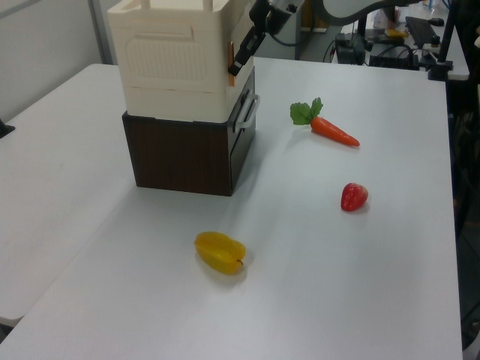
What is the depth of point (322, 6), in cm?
78.8
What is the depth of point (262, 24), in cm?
91.9
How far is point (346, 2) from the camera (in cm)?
77.1
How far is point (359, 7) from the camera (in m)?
0.777
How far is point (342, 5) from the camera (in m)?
0.774
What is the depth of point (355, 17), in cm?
79.5
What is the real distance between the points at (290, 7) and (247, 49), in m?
0.116
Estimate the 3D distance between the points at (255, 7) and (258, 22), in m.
0.030
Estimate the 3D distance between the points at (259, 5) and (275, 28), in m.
0.056
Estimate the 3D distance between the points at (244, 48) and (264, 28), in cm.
5.7
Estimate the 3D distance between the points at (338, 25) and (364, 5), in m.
0.058
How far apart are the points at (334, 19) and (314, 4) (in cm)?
4.6
